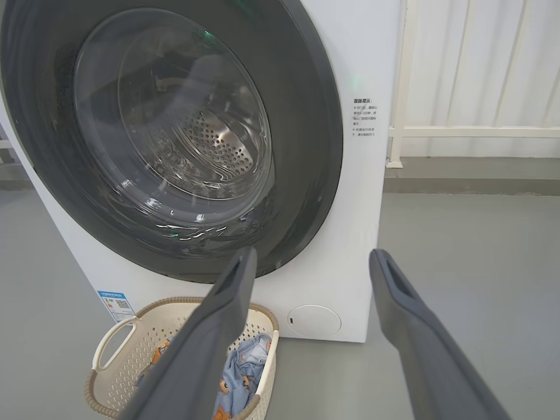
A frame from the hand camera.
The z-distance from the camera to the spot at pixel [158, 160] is 19.2 inches.
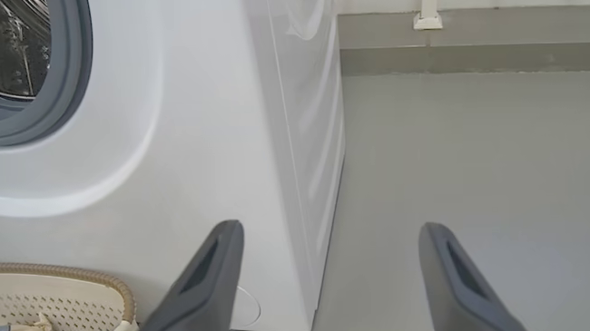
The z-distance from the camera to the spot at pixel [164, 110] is 14.1 inches.
